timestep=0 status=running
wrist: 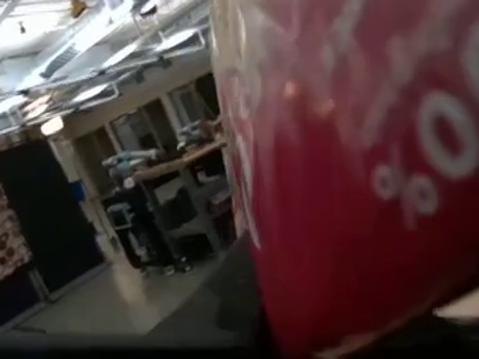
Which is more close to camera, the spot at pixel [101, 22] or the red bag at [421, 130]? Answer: red bag at [421, 130]
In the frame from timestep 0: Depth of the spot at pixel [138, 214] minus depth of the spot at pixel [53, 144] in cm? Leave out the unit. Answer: -84
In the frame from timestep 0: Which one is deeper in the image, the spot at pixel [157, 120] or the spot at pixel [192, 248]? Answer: spot at pixel [157, 120]
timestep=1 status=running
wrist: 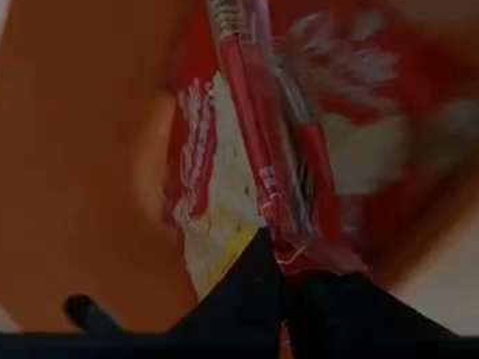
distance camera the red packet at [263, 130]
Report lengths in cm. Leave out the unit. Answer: 9
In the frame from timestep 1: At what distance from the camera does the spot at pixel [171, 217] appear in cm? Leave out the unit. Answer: 30
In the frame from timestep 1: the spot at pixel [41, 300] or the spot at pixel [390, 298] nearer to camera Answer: spot at pixel [390, 298]
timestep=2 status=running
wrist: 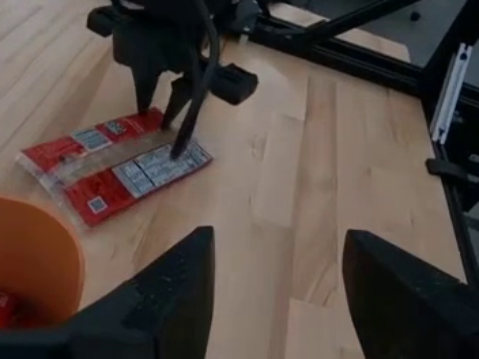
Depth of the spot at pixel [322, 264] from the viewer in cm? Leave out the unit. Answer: 43
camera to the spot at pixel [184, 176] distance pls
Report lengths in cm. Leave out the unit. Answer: 46
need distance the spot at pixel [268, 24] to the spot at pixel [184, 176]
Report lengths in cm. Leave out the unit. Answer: 37
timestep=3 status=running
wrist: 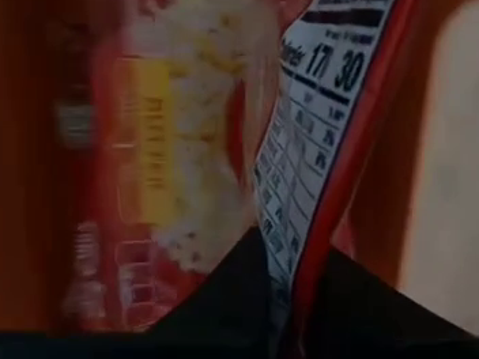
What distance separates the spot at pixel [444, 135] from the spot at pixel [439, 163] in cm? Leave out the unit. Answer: 2
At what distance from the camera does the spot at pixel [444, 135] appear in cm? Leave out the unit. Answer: 27
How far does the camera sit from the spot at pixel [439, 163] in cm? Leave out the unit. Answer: 27
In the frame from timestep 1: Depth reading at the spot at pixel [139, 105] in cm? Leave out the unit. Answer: 27
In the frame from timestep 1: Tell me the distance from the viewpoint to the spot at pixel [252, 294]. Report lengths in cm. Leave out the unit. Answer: 7
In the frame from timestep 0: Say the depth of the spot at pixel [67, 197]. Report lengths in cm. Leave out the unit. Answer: 458
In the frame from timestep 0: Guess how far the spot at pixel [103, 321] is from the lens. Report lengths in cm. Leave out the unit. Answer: 365
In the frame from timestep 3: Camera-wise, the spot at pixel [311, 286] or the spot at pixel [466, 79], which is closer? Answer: spot at pixel [311, 286]
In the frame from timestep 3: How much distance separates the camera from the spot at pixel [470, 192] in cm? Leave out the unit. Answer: 28
